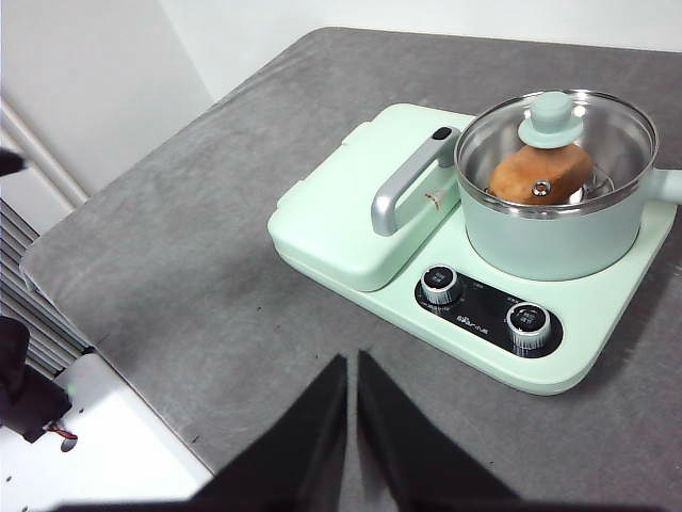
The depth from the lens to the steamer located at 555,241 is 38 centimeters.
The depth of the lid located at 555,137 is 38 centimeters.
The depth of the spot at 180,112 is 150 centimeters.
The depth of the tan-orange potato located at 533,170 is 40 centimeters.
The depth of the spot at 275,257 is 63 centimeters.
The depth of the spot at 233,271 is 63 centimeters.
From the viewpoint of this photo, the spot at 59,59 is 121 centimeters away.
